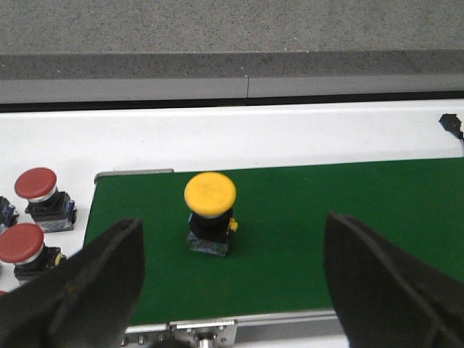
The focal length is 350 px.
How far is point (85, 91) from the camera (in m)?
0.51
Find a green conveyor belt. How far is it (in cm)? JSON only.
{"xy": [409, 199], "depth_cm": 35.0}
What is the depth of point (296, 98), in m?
0.55
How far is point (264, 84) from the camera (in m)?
0.52
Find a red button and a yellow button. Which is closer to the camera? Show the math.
Red button: at (22, 241), depth ≈ 30.3 cm
Yellow button: at (210, 193), depth ≈ 25.9 cm
Comparison: 25.9 < 30.3
Closer: yellow button
